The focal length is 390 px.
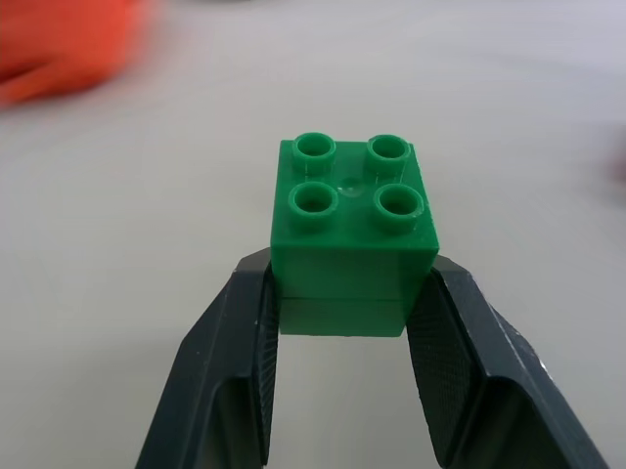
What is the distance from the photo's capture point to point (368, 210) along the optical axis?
8.0 centimetres

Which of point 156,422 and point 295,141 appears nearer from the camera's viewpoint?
point 156,422

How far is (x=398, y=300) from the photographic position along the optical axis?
0.086 metres

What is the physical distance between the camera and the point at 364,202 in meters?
0.082

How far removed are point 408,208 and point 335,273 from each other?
2.0 centimetres

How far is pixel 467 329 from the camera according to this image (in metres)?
0.064

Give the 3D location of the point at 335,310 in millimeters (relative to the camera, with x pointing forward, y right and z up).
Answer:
(88, 5, -17)

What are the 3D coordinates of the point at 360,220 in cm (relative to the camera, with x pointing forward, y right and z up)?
(7.8, 1.0, 0.3)

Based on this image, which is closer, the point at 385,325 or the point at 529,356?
the point at 529,356

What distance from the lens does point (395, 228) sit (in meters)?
0.075

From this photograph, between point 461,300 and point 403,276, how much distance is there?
0.013m

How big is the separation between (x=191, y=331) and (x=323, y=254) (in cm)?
2.8

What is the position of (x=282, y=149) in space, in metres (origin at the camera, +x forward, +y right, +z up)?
(0.093, -0.007, 0.021)

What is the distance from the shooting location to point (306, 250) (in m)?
0.075

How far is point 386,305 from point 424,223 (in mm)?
21

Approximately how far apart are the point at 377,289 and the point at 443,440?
1.21 inches

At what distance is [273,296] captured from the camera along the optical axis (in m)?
0.084

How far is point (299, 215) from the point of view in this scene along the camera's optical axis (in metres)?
0.074

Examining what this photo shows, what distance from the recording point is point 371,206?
0.080m

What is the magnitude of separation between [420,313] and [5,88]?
286 mm
